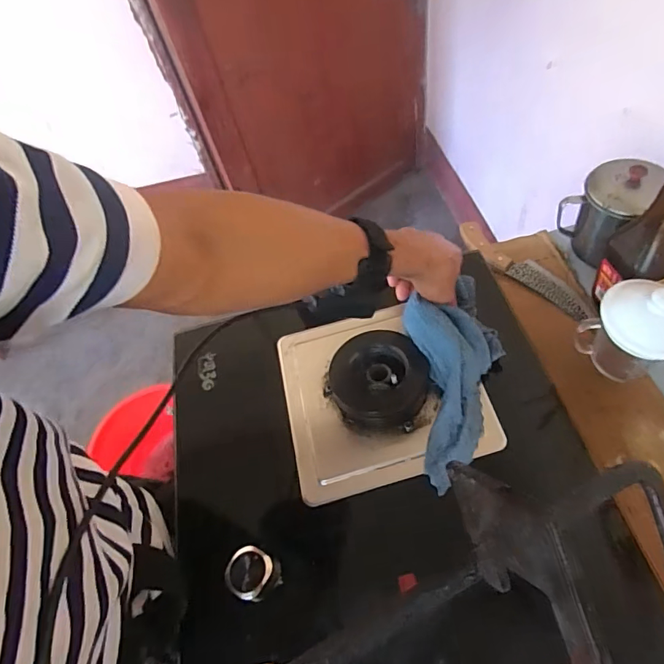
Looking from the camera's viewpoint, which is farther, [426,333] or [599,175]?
[599,175]

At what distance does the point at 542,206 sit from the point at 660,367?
1020mm

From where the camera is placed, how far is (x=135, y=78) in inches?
64.13

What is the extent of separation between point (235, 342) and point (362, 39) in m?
1.147

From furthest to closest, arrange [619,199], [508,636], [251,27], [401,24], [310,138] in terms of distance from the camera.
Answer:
[310,138] → [401,24] → [251,27] → [619,199] → [508,636]

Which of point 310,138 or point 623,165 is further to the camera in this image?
point 310,138

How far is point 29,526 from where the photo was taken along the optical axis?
0.833ft

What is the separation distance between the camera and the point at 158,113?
66.12 inches

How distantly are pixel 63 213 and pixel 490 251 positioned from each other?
0.580 m

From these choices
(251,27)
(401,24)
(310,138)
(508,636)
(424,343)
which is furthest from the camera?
(310,138)

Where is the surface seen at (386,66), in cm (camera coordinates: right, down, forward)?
(19.6, -88.6, 157.1)

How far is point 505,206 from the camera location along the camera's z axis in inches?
60.49

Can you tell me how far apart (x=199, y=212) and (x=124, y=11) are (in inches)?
59.98

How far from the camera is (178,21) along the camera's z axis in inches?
52.52

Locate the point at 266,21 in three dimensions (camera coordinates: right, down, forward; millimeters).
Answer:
(-157, -811, 1274)

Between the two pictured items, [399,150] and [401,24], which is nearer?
[401,24]

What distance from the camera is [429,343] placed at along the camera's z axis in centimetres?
47.9

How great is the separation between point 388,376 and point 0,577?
0.336 m

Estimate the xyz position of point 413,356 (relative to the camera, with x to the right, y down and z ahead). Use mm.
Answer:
(93, 28, 499)

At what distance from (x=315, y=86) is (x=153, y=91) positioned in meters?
0.535

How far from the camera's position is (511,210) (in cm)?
152.1

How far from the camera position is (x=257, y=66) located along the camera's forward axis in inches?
53.80

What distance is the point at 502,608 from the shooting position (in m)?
0.382
